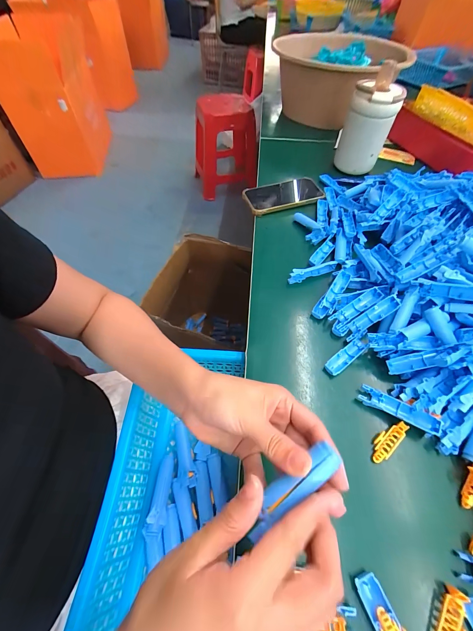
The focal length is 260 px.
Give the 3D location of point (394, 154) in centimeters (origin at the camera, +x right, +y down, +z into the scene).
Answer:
(40.2, -40.9, 65.9)

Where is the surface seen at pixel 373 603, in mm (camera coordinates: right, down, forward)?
(105, 221, 200)

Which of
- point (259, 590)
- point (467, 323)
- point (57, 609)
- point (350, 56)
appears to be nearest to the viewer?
point (259, 590)

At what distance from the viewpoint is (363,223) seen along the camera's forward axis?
427 millimetres

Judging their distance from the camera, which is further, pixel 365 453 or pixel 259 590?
pixel 365 453

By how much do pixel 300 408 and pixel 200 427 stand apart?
0.277 ft

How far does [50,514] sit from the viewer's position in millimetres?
242

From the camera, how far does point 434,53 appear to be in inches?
49.74

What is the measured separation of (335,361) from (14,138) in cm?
262.8

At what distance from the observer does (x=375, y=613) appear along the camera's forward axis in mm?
196

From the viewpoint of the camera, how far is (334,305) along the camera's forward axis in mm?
353

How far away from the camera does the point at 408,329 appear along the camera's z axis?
0.970 ft

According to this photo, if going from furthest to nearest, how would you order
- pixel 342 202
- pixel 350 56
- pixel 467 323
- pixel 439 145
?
pixel 350 56 → pixel 439 145 → pixel 342 202 → pixel 467 323

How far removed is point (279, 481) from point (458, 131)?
869 mm

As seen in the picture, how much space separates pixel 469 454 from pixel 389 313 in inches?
6.30

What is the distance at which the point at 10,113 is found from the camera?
1716mm

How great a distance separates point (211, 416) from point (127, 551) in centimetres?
20.9

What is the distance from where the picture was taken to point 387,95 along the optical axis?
48.9 centimetres

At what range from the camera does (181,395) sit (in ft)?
0.729

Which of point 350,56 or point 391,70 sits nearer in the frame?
point 391,70

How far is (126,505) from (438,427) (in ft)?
1.094

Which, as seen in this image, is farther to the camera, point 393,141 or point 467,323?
point 393,141

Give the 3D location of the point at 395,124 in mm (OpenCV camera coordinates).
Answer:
(356, -429, 582)
